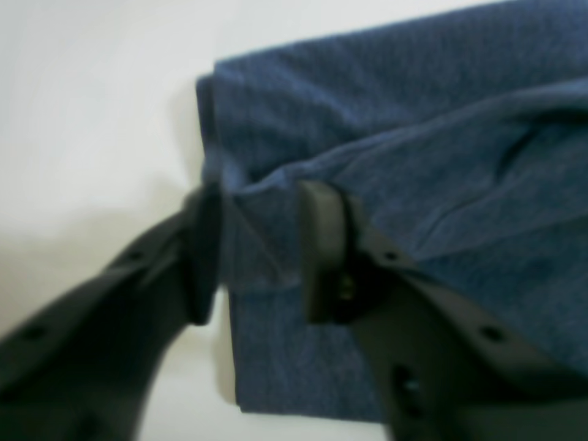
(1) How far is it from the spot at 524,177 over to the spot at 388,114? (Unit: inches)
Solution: 2.5 inches
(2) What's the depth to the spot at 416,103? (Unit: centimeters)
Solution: 16.3 centimeters
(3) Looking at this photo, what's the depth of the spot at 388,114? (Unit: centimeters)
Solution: 16.6 centimeters
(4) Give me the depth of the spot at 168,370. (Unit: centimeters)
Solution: 19.4 centimeters
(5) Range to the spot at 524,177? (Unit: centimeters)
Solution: 13.8 centimeters
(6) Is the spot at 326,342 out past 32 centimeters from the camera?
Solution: no
